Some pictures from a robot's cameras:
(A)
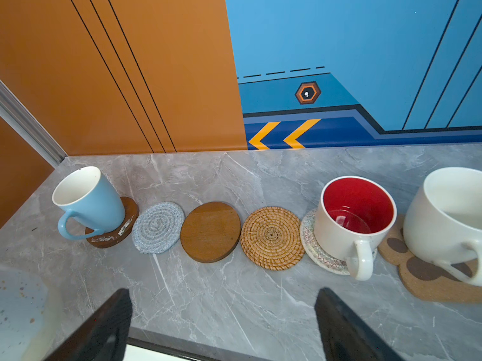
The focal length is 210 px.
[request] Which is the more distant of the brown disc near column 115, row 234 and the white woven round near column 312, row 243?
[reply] the brown disc
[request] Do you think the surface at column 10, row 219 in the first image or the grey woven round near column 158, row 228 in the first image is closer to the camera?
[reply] the grey woven round near column 158, row 228 in the first image
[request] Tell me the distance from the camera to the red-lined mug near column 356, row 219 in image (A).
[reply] 34.3 centimeters
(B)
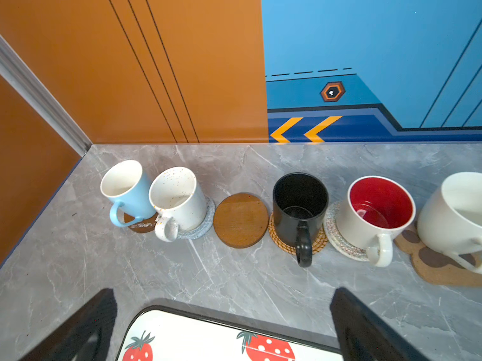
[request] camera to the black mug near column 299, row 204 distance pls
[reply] 41.0 centimeters
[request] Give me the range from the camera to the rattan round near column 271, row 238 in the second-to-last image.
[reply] 35.7 centimeters
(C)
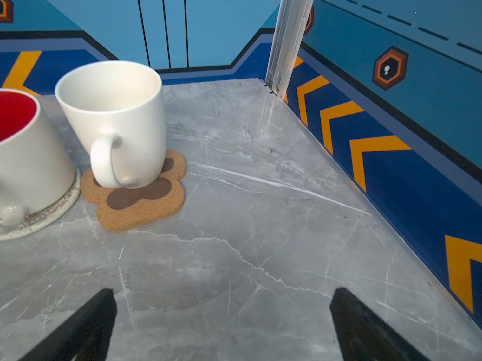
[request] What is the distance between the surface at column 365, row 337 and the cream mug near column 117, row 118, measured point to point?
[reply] 18.0 centimeters
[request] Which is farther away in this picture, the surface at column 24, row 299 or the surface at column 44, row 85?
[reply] the surface at column 44, row 85
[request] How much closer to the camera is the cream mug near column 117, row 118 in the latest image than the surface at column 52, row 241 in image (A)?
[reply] 27.3 centimeters
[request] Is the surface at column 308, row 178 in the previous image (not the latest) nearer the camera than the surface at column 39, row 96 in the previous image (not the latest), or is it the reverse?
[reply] the surface at column 308, row 178 in the previous image (not the latest)
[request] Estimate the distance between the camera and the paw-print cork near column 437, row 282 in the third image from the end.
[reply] 28.9 centimeters
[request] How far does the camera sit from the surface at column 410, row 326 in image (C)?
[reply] 19.8 centimeters
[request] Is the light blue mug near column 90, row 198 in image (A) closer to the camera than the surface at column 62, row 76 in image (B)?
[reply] yes
